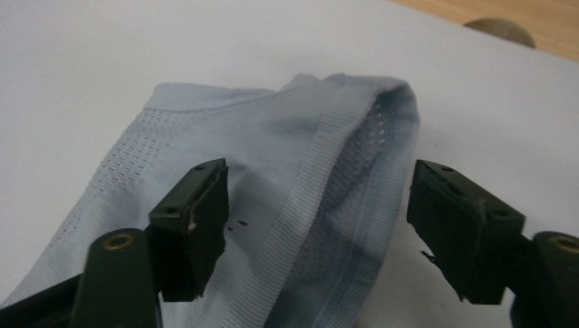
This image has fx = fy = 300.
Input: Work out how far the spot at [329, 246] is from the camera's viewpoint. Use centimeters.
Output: 12.4 cm.
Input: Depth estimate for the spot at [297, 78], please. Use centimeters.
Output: 18.4 cm.
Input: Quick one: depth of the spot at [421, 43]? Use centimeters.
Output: 18.4 cm.
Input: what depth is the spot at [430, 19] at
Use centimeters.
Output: 19.0 cm.
